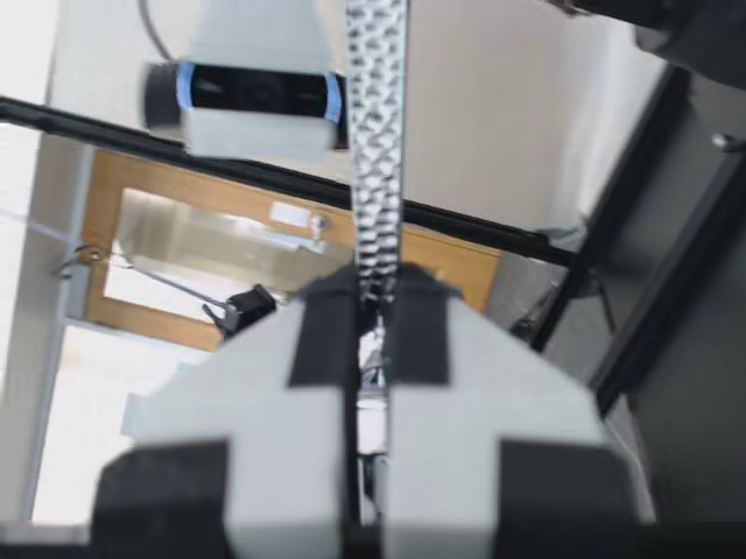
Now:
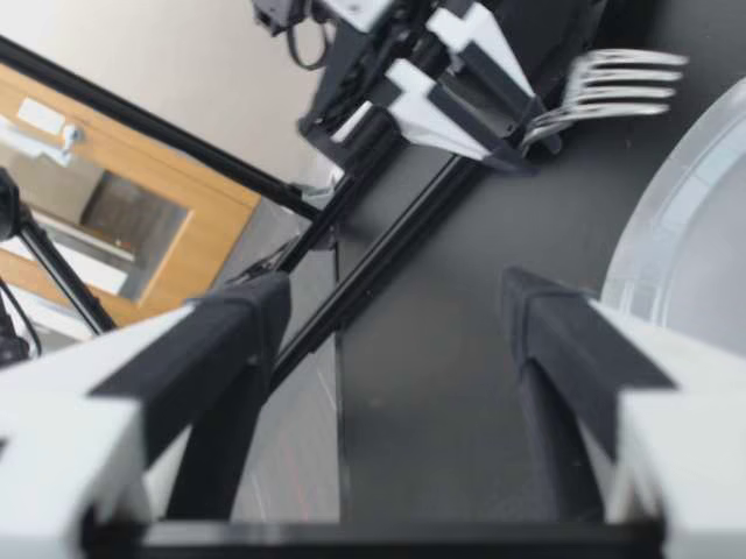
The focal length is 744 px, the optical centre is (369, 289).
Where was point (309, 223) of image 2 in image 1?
[564, 269]
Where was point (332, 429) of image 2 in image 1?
[648, 514]
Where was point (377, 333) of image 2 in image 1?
[679, 389]
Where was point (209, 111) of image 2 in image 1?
[433, 175]
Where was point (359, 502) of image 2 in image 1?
out of view
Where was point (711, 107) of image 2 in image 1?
out of view
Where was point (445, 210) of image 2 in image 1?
[737, 223]
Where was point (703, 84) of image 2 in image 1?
out of view
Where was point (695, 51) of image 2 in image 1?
out of view
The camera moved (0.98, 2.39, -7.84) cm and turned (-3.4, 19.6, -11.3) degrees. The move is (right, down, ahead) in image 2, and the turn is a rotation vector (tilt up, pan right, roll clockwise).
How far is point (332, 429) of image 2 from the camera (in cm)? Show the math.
Same point in image 1: (648, 514)
Lens distortion: small
Without the rotation = (648, 514) rotated by (3.4, -19.6, 11.3) degrees = (340, 478)
Parallax in y = 478 - 429 = 49 px
Pixels from centre = 478 - 289 = 189 px
Depth = (focal length * move down - pixels from centre * move ahead) / parallax = (744 * 2.39 - 189 * (-7.84)) / 49 = (1778.16 - (-1481.76)) / 49 = 3259.92 / 49 = 66.5 cm
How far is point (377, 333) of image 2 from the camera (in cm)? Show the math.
Same point in image 1: (679, 389)
Lens distortion: small
Without the rotation = (679, 389) rotated by (3.4, -19.6, 11.3) degrees = (390, 369)
Parallax in y = 369 - 333 = 36 px
Pixels from centre = 369 - 289 = 80 px
Depth = (focal length * move down - pixels from centre * move ahead) / parallax = (744 * 2.39 - 80 * (-7.84)) / 36 = (1778.16 - (-627.2)) / 36 = 2405.36 / 36 = 66.8 cm
